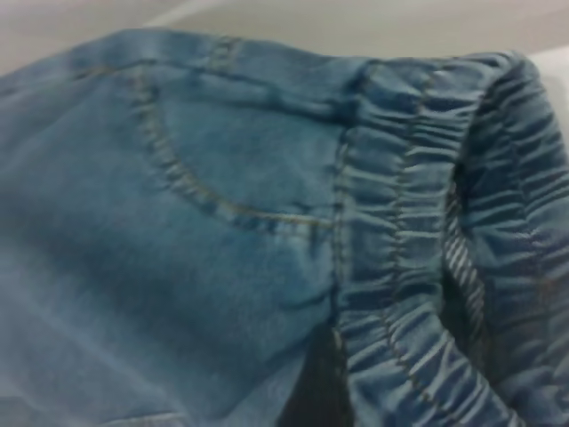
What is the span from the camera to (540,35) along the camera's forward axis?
25.4cm

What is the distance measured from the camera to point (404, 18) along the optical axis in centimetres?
29.9

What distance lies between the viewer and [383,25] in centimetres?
30.8

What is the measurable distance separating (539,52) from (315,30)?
0.131m

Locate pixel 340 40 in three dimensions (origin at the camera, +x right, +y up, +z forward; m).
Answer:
(0.037, 0.107, 0.326)

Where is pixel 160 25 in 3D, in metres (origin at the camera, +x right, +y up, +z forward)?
(-0.078, 0.126, 0.357)

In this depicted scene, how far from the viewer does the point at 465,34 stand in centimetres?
27.8

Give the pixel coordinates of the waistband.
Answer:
(419,241)

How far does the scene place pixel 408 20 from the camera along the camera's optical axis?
0.979 feet

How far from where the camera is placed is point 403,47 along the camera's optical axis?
30.0 centimetres

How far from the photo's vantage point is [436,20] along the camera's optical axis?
11.37 inches

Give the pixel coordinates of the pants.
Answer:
[160, 250]

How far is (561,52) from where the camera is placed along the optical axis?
24.4 centimetres

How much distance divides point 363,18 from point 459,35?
0.058 metres
